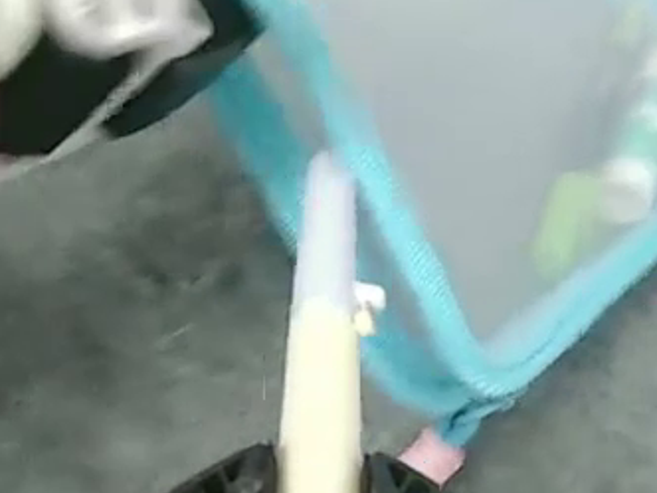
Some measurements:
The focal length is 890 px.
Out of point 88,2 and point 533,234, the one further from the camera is point 533,234.
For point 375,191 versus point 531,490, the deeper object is point 531,490.
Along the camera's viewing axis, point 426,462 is 28.4 centimetres out.
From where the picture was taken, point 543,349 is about 27.5 centimetres away.
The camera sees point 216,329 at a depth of 28.9 centimetres.
